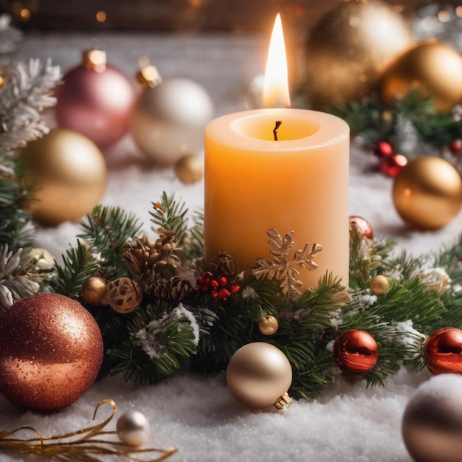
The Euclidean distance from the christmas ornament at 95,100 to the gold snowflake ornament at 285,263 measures twelve inches.
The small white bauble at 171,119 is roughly two inches across.
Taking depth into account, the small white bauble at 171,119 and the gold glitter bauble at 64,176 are four inches apart.
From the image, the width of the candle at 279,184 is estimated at three inches.
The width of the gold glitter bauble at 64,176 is two inches.
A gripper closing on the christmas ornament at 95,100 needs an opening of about two inches.
